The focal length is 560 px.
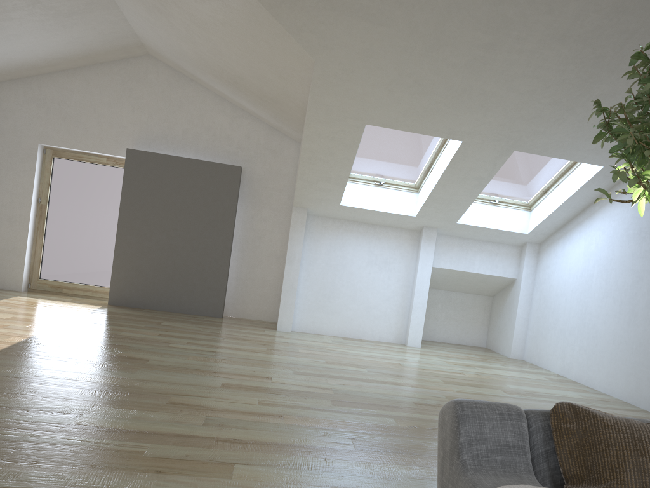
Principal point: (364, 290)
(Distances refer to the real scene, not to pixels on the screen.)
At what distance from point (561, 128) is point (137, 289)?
237 inches

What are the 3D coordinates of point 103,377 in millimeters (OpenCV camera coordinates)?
(-1822, 608, 3944)

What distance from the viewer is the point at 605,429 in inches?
55.7

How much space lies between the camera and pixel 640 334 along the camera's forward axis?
581cm

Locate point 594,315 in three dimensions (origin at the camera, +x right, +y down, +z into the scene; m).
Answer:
(2.72, 0.29, 6.65)

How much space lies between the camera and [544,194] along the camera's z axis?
24.8ft

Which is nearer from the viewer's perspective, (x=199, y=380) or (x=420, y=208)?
(x=199, y=380)

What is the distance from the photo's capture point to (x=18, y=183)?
8095 mm

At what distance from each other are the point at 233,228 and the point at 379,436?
18.4ft

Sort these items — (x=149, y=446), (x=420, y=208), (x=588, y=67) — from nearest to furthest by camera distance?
(x=149, y=446) < (x=588, y=67) < (x=420, y=208)

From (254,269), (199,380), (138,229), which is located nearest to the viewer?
(199,380)

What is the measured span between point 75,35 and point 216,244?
316 centimetres

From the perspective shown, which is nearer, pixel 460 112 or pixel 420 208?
pixel 460 112

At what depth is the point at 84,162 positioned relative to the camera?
8410 millimetres

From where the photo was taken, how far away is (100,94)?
8187 mm

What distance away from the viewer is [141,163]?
803 cm

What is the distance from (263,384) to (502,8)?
3432 millimetres

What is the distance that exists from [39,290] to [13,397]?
5.94m

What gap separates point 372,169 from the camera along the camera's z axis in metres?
7.37

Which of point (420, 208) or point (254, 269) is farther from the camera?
point (254, 269)

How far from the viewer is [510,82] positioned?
5.08 m

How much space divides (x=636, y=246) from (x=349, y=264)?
3703 millimetres

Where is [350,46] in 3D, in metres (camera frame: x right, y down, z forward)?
(-0.11, -2.08, 4.80)
